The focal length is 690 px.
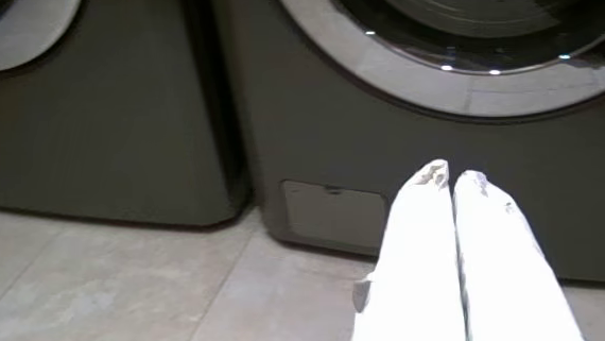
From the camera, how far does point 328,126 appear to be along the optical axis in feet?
3.087

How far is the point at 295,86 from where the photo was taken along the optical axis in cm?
92.0

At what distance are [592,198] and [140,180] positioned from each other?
68.2 cm

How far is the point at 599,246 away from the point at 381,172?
1.052 feet

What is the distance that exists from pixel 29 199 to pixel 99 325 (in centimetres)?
30.3

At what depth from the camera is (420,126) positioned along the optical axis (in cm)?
88.7

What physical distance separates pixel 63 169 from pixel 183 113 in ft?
0.849

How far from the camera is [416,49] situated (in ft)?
2.705

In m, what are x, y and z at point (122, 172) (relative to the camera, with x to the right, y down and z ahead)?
(-0.278, 0.006, 1.131)

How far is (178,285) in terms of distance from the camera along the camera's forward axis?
1.095 meters

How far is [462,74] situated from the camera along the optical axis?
0.816m

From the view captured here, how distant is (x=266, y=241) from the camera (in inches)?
45.17

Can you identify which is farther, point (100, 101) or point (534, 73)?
point (100, 101)

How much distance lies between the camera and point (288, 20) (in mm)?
862

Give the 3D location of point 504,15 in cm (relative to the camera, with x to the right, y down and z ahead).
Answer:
(22.7, -17.4, 77.3)

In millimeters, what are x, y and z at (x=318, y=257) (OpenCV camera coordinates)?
(27, 138, 1099)

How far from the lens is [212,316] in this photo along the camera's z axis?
103.5 cm

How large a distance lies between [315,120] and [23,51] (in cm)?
41.9

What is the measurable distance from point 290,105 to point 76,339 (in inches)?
18.34

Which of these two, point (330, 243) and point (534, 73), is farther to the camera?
point (330, 243)
